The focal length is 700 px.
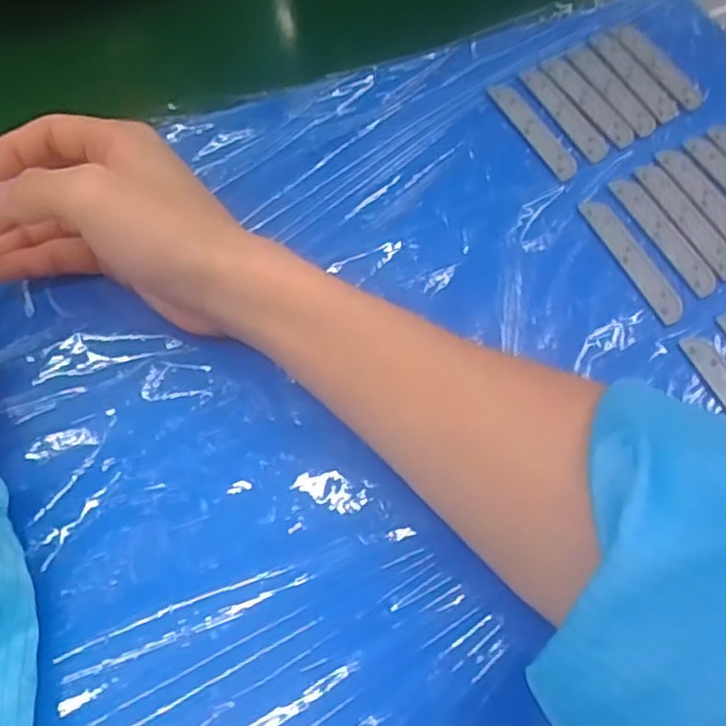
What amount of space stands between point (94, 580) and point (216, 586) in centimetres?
4.7

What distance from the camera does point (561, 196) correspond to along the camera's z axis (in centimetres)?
36.8

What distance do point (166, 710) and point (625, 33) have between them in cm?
44.3

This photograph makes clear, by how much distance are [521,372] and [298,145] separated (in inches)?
8.28

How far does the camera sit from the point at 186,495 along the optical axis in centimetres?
28.8

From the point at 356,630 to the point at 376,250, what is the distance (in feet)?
0.59

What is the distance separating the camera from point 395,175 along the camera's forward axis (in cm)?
37.4

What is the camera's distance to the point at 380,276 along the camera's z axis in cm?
34.2

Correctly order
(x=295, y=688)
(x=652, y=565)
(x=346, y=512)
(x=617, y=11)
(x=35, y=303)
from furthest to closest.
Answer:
(x=617, y=11)
(x=35, y=303)
(x=346, y=512)
(x=295, y=688)
(x=652, y=565)

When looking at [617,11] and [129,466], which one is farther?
[617,11]

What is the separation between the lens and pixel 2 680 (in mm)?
233

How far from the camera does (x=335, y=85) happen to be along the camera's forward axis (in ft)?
1.34

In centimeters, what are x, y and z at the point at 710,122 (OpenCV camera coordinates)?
(19.8, -13.7, 39.7)

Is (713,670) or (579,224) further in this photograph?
(579,224)

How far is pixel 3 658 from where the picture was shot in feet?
0.78

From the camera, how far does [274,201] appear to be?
1.209ft

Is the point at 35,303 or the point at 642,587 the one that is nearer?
the point at 642,587

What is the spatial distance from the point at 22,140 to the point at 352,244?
15.7 centimetres

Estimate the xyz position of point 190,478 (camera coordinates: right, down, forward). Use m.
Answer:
(-0.072, 0.048, 0.291)

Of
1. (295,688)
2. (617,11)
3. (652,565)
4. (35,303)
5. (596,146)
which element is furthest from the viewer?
(617,11)

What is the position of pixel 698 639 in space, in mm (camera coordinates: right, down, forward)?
(90, 74, 187)

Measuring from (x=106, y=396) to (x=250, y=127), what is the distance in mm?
173

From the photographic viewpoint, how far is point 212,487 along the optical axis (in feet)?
0.95
